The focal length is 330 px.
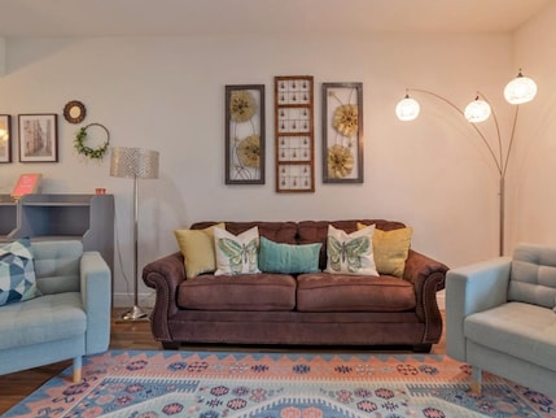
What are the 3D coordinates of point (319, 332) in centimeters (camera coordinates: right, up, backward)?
(32, -92, -249)

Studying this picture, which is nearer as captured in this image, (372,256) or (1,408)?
(1,408)

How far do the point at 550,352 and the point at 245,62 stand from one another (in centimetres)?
335

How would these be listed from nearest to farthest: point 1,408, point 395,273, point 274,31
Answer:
point 1,408 → point 395,273 → point 274,31

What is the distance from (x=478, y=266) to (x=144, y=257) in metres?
3.10

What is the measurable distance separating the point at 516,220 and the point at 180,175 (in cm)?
353

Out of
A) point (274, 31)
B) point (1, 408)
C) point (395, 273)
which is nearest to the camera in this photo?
point (1, 408)

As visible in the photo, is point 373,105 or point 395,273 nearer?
point 395,273

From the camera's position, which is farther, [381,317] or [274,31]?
[274,31]

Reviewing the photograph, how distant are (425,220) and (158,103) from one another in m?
3.09

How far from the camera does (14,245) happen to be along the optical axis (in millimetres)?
2429

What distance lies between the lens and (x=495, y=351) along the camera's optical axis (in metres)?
1.84

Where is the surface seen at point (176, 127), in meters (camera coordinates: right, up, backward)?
(-1.07, 0.87, -3.50)

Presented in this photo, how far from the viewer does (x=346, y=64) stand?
11.0 ft

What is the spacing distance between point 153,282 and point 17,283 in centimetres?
85

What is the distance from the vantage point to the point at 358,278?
2615mm

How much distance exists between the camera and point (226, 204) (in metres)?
3.51

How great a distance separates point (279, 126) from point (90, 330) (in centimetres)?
238

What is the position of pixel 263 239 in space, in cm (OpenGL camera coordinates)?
(-12, -27, -295)

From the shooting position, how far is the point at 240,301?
2544 millimetres

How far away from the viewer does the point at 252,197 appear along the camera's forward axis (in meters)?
3.49

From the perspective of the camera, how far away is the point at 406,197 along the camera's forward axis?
3395 millimetres

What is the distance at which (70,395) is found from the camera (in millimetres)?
2052
